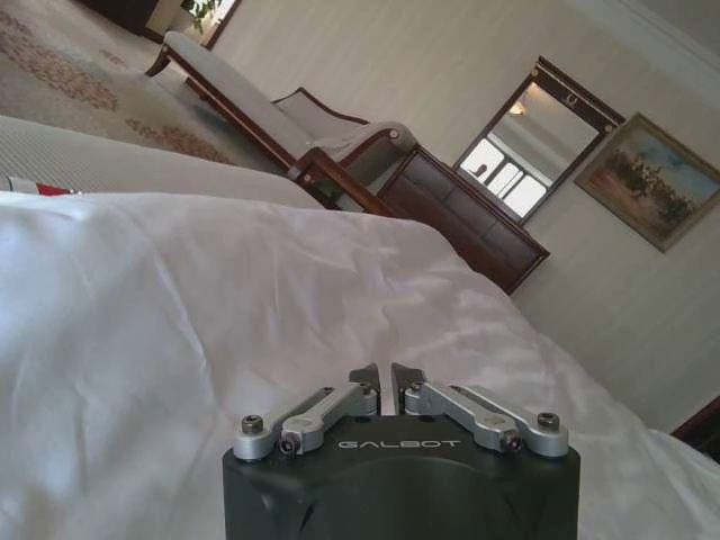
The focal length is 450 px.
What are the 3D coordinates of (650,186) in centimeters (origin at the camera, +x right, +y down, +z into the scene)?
(200.6, -62.7, 305.9)

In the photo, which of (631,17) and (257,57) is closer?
(631,17)

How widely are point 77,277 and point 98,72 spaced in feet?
9.78

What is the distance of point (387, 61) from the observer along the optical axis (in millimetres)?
3468

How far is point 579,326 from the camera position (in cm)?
329.1

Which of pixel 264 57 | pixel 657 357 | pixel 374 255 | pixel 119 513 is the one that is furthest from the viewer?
pixel 264 57

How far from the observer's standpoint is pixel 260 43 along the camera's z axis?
12.240 feet

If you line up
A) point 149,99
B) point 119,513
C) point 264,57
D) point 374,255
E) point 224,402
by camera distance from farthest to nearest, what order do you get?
point 264,57, point 149,99, point 374,255, point 224,402, point 119,513

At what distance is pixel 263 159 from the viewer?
3.48 metres

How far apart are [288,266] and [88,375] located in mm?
201

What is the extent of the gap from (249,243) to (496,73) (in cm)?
345.3

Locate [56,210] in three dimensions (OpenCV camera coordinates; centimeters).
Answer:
(-14.9, -3.2, 21.5)

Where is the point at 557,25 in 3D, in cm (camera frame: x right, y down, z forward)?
(138.5, -178.0, 311.9)

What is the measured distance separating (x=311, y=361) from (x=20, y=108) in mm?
1941

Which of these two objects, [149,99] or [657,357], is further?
[657,357]

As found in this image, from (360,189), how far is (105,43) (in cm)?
269.3

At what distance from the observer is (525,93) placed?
3.19 meters

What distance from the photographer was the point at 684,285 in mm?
3075

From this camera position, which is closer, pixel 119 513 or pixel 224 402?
pixel 119 513

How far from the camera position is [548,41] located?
314.6 centimetres

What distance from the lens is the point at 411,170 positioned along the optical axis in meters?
3.05

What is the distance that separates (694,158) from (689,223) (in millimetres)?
438

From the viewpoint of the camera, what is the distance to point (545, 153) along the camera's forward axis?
3.21 m
